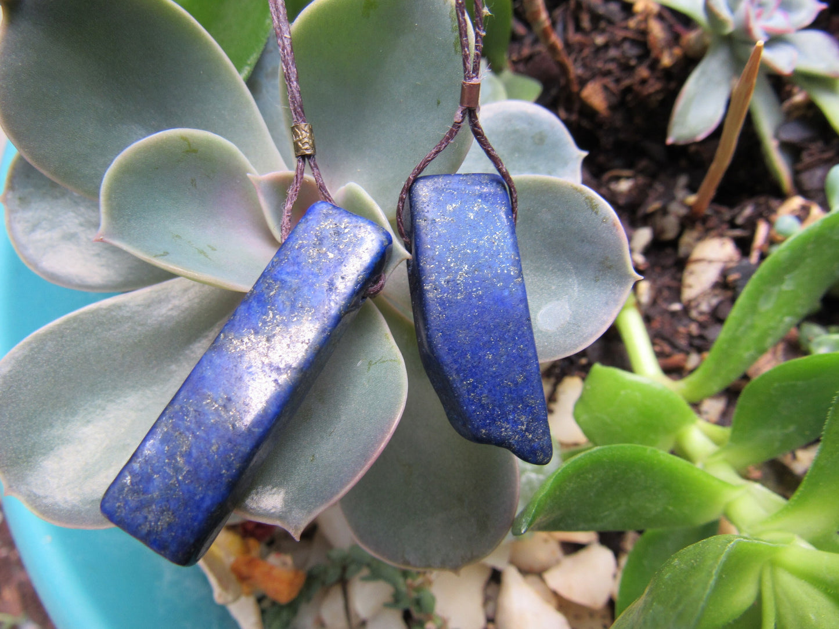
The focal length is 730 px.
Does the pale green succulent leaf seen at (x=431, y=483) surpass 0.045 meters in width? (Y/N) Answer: N.
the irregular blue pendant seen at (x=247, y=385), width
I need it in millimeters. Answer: Roughly 10 millimeters.
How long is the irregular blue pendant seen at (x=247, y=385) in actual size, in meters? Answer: Roughly 0.038 meters.
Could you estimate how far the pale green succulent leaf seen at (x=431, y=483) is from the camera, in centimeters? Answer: Roughly 8.9 centimeters.
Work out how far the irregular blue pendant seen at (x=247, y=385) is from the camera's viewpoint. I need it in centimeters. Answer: Roughly 7.0 centimeters.
